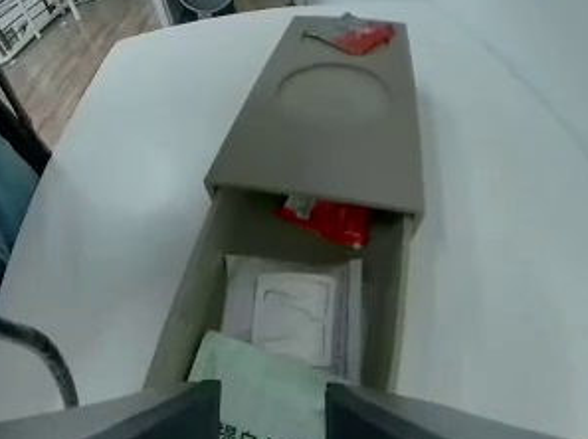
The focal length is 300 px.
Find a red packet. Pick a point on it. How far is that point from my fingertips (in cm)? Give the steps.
Where the fingertips would meet: pixel (259, 380), depth ~ 10.7 cm
Red packet: pixel (321, 218), depth ~ 20.7 cm
Ahead = object depth - fingertip depth = 20.7 - 10.7 = 10.0 cm
Right of the fingertips ~ 3.8 cm
Down from the fingertips ~ -6.8 cm
Straight-line distance = sqrt(ahead**2 + right**2 + down**2) = sqrt(10.0**2 + 3.8**2 + (-6.8)**2) = 12.7 cm
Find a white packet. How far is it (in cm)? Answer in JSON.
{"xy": [286, 313], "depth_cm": 17.8}
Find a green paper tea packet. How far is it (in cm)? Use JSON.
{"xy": [264, 432], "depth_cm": 14.2}
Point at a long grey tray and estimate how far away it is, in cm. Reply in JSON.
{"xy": [331, 167], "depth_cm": 16.4}
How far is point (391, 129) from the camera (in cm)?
17.6
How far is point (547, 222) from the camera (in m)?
0.20
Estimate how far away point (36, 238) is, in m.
0.25
